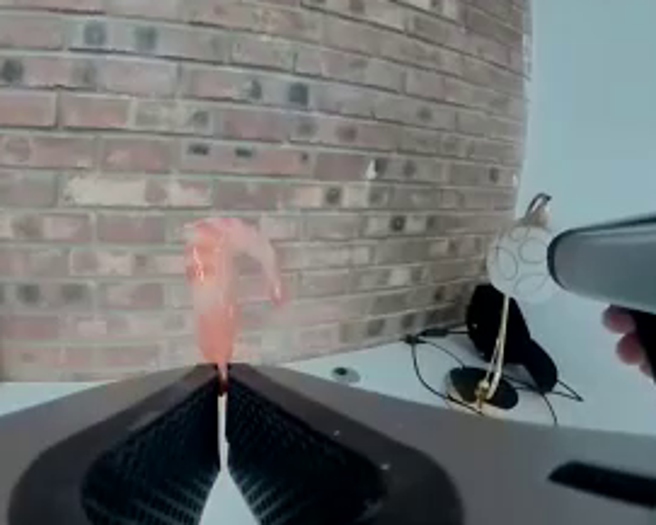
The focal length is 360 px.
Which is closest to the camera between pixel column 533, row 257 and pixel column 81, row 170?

pixel column 81, row 170

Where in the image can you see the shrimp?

column 216, row 298

